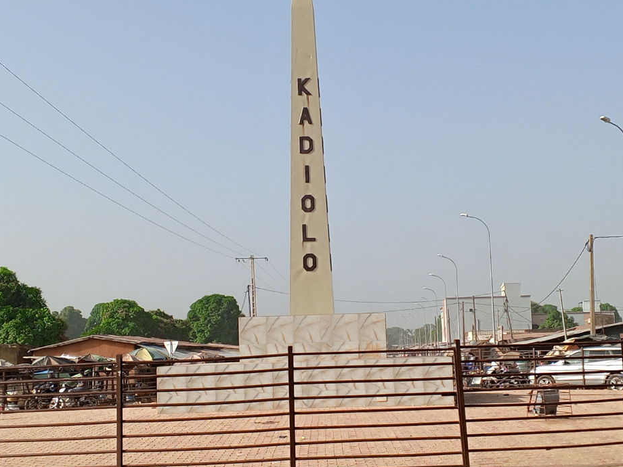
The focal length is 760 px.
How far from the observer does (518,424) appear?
52.7 feet

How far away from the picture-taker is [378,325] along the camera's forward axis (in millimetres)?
21565

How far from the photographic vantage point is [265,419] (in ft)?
62.0

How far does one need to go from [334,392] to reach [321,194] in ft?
17.8

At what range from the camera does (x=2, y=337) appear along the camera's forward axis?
160 ft

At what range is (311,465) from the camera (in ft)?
37.2

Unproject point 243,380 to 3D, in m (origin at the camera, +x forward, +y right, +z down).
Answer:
(21.51, -1.92, 4.15)

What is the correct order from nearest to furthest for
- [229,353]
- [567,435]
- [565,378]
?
[567,435] → [565,378] → [229,353]

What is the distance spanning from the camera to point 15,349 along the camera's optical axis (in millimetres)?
39173

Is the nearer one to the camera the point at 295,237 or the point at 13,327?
the point at 295,237

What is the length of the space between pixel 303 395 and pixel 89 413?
7447 millimetres

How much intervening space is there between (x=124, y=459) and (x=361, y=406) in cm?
902

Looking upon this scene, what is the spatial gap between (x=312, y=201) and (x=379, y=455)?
35.1ft

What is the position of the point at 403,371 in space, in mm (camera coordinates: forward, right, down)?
(21200, 2572, 3853)

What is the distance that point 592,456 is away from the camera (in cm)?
1132

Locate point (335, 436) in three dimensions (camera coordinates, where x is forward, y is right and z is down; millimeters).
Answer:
(15070, 476, 4008)

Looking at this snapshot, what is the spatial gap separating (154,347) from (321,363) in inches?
915

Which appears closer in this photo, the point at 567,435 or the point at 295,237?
the point at 567,435

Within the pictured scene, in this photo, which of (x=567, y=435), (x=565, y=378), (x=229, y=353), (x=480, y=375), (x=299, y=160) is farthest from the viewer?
(x=229, y=353)

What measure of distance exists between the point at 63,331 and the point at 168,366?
3562 centimetres

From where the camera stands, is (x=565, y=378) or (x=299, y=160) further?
(x=565, y=378)

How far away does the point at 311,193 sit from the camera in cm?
2094

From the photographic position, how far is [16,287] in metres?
51.9
